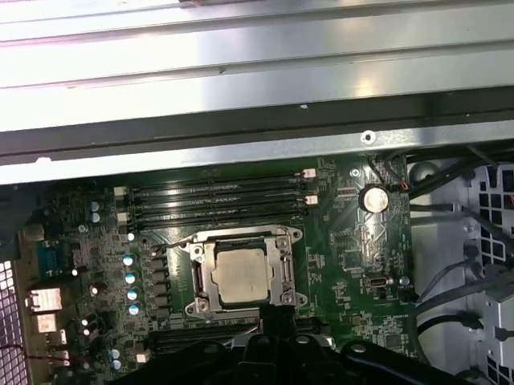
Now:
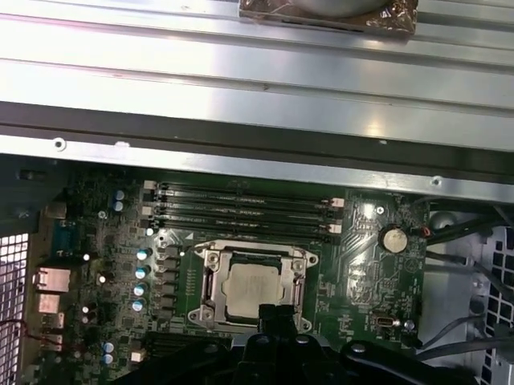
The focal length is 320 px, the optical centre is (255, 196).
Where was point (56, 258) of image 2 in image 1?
[47, 279]
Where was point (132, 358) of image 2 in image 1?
[138, 360]
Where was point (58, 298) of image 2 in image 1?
[54, 317]
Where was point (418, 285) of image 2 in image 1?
[406, 241]
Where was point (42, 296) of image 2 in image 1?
[39, 317]
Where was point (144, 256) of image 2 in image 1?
[130, 261]
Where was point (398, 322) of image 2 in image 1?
[392, 280]
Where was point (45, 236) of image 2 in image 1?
[29, 259]
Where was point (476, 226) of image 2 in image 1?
[457, 171]
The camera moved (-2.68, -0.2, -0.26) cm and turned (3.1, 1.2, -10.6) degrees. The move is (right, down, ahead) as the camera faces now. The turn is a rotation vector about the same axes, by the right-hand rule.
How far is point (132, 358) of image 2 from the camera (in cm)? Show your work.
Same point in image 1: (138, 360)
Lens distortion: small
Without the rotation = (138, 360) rotated by (-3.1, -1.2, 10.6) degrees = (96, 358)
Shift in x = 96 - 132 = -36 px
Pixels from centre = 96 - 255 = -159 px
Depth = (focal length · move right - pixels from centre · move ahead) / shift = (320 · (-2.68) - (-159) · (-0.26)) / (-36) = (-857.6 - 41.34) / (-36) = -898.94 / (-36) = 25.0 cm
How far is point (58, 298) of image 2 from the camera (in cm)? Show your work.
Same point in image 1: (54, 317)
Lens distortion: small
Without the rotation = (54, 317) rotated by (-3.1, -1.2, 10.6) degrees = (19, 298)
Shift in x = 19 - 58 = -39 px
Pixels from centre = 19 - 255 = -236 px
Depth = (focal length · move right - pixels from centre · move ahead) / shift = (320 · (-2.68) - (-236) · (-0.26)) / (-39) = (-857.6 - 61.36) / (-39) = -918.96 / (-39) = 23.6 cm
